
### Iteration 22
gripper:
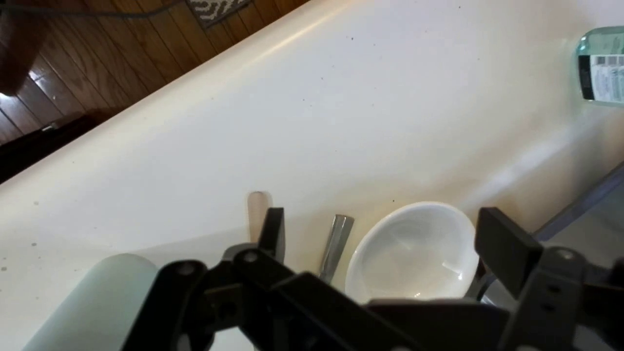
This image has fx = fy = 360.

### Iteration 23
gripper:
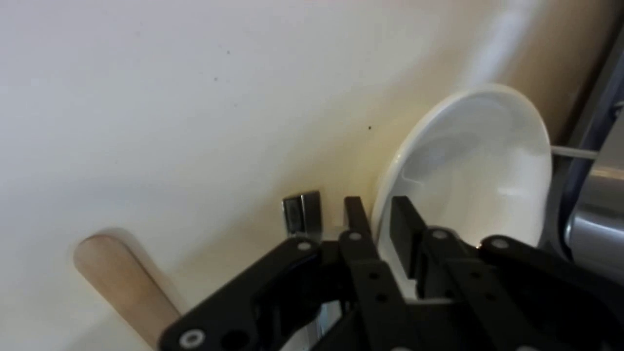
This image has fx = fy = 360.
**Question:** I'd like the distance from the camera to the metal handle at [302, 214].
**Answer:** Around 16.7 centimetres.

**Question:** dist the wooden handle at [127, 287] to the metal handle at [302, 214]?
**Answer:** 7.7 centimetres

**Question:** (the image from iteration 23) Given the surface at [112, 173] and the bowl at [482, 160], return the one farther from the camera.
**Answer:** My answer is the bowl at [482, 160].

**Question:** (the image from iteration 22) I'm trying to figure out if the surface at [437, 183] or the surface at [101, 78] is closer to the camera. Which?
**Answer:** The surface at [437, 183], it seems.

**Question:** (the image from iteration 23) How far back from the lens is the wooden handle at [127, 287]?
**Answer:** About 13.5 centimetres from the camera.

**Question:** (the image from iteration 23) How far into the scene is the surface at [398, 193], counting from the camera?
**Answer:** 18.6 centimetres from the camera.

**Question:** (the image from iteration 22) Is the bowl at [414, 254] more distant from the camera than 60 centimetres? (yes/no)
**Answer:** No

